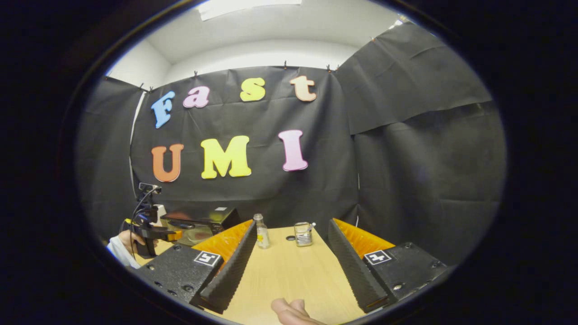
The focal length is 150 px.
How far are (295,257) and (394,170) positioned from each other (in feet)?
2.318

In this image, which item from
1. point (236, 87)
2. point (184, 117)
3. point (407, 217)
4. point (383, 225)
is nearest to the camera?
point (407, 217)

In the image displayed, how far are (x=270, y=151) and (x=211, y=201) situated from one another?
560 millimetres

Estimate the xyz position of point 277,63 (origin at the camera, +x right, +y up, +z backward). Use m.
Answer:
(-0.120, 1.065, -1.019)

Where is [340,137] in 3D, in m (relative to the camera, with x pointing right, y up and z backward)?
(0.367, 0.235, -1.005)

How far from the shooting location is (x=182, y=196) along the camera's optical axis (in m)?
0.791

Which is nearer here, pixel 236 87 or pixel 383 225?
pixel 383 225

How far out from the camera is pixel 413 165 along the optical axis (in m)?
0.533

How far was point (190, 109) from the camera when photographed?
32.88 inches

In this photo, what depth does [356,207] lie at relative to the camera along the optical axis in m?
0.989

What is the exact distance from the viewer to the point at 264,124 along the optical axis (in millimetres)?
948

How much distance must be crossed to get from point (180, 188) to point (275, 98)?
1.007 meters

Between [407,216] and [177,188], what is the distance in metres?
1.446

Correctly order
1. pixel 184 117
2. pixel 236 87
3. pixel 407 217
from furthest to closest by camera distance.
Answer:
pixel 236 87 → pixel 184 117 → pixel 407 217

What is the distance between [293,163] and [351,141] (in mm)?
481

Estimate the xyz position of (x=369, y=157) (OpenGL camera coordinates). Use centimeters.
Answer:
(52.2, 6.3, -86.2)

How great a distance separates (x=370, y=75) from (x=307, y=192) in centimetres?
103.3

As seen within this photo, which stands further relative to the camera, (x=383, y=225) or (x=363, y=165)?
(x=363, y=165)

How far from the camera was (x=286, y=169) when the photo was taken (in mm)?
938

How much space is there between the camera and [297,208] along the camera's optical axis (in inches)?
36.75

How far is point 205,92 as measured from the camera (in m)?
0.865

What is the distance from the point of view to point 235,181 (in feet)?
2.938

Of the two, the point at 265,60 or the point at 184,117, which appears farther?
the point at 265,60
